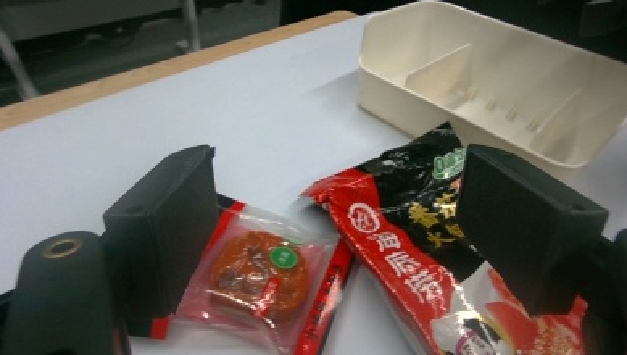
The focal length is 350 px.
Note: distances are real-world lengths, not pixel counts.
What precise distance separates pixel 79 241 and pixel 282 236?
18.5cm

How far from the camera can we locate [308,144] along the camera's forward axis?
1.114ft

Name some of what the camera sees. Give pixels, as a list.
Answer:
- small clear red-and-black snack packet (257, 271)

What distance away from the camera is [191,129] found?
340 millimetres

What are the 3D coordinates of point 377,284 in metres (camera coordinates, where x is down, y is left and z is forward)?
(0.065, -0.039, 0.212)

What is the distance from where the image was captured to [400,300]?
0.641 ft

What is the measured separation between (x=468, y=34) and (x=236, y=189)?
314mm

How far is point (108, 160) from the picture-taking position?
298 mm

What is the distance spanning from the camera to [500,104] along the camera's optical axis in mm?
399

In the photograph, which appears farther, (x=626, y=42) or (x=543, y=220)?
(x=626, y=42)

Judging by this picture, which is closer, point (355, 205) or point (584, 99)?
point (355, 205)

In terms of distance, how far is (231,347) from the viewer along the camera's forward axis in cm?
19.4

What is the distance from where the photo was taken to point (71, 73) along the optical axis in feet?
5.437

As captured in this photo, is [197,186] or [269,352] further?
[269,352]

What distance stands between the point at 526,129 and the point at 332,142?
0.221 meters

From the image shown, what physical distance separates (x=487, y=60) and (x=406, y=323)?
0.325 m

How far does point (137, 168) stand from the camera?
29.4 cm

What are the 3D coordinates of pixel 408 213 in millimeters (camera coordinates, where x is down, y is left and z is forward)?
(28, -72, 264)
